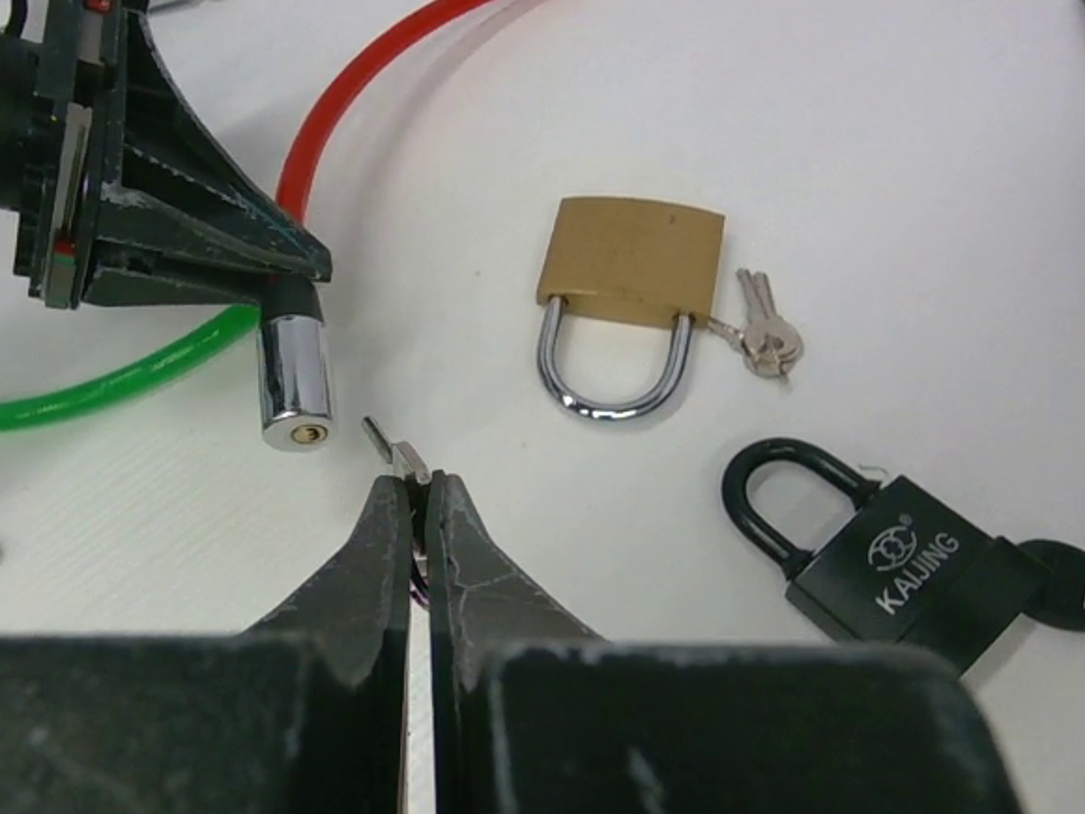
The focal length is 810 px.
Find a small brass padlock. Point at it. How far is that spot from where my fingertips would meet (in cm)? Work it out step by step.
Where the fingertips would meet: at (423, 491), depth ~ 15.0 cm
Small brass padlock: at (636, 247), depth ~ 31.8 cm
Forward = object depth - fingertip depth = 31.8 - 15.0 = 16.8 cm
Right of the fingertips ~ 8.2 cm
Down from the fingertips ~ -7.6 cm
Distance = sqrt(forward**2 + right**2 + down**2) = sqrt(16.8**2 + 8.2**2 + (-7.6)**2) = 20.2 cm
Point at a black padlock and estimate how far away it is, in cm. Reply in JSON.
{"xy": [917, 582], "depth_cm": 23.1}
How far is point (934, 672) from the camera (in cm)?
3.4
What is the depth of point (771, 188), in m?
0.345
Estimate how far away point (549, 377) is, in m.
0.304
